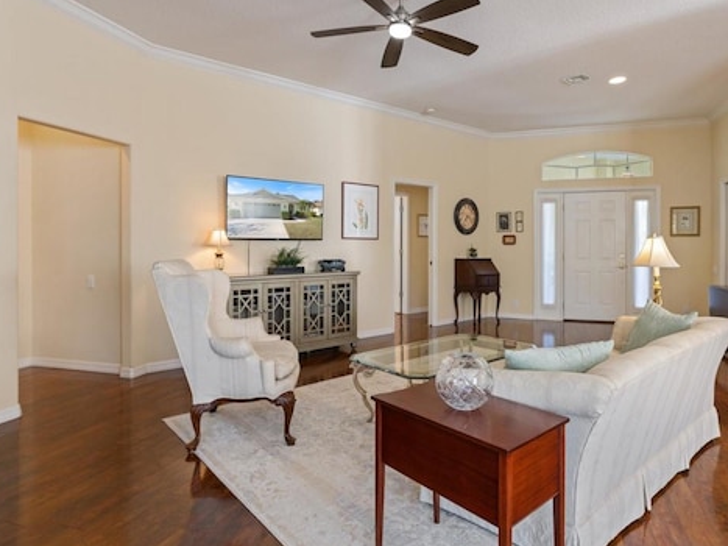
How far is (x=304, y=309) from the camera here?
5.19 metres

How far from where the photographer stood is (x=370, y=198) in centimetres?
629

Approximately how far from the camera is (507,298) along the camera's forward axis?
7.77 m

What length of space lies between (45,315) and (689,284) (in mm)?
8127

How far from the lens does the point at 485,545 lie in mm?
1946

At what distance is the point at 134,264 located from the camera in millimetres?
4541

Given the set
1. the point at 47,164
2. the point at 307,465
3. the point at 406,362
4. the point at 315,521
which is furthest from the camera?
the point at 47,164

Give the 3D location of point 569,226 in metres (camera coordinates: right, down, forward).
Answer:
(3.35, -0.75, 7.38)

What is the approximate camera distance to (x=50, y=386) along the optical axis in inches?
172

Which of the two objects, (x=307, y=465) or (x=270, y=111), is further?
(x=270, y=111)

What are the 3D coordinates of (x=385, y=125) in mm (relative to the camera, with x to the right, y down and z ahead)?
(315, -2024, 6416)

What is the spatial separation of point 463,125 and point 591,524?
6.43 metres

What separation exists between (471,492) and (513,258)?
21.8 ft

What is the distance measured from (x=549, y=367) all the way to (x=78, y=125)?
4.01m

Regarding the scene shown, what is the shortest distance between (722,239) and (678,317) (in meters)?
4.79

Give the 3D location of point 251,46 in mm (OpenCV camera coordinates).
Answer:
(-1041, -2139, 4490)

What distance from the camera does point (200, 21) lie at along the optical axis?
4.01 m

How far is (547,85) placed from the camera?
5307 mm

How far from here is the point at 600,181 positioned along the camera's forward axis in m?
7.19

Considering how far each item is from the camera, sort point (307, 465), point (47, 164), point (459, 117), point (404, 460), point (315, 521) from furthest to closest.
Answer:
point (459, 117) → point (47, 164) → point (307, 465) → point (315, 521) → point (404, 460)

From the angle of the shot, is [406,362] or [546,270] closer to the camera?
[406,362]

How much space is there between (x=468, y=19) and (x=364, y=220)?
2948 mm

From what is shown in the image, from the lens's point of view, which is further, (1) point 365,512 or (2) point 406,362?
(2) point 406,362
